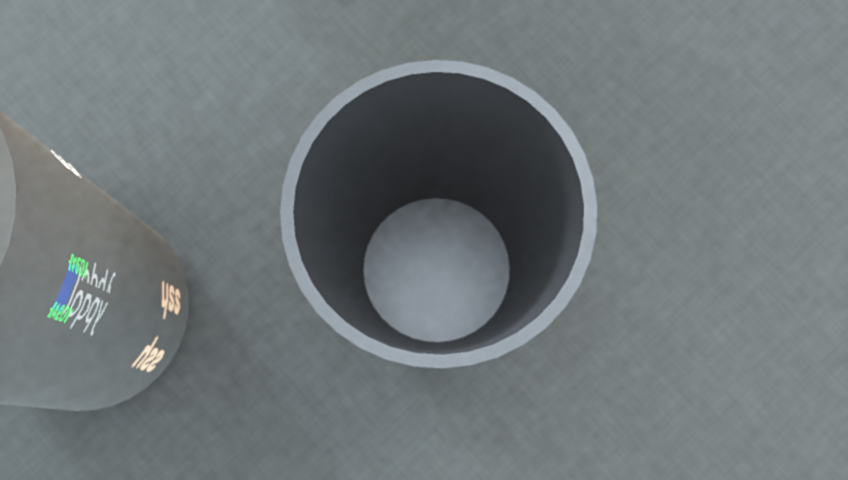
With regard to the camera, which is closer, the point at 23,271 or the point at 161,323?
the point at 23,271

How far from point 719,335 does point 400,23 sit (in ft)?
0.471

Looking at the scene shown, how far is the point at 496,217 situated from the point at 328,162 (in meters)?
0.072

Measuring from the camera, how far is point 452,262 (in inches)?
11.77

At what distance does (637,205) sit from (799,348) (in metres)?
0.066

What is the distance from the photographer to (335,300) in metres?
0.233

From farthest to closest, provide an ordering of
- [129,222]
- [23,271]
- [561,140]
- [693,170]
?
[693,170], [129,222], [561,140], [23,271]

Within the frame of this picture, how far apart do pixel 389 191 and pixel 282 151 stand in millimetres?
45

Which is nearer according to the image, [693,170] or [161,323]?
[161,323]

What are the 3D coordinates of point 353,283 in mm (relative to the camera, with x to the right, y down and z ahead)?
(-20, 13, 278)

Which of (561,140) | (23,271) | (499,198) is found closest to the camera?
(23,271)

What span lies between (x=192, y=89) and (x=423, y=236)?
91mm

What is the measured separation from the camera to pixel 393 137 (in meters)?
0.257

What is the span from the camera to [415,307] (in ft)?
0.972

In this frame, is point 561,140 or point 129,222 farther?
point 129,222

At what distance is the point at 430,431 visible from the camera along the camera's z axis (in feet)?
0.959

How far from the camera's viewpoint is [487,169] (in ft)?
0.893

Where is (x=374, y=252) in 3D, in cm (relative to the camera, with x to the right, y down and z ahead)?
(-1.5, 0.4, 30.0)

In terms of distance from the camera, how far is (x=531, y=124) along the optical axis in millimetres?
234

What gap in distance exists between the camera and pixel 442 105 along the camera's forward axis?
245mm

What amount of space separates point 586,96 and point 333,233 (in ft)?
0.344

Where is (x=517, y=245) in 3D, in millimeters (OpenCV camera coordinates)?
(28, 2, 286)

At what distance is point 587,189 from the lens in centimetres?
22.3
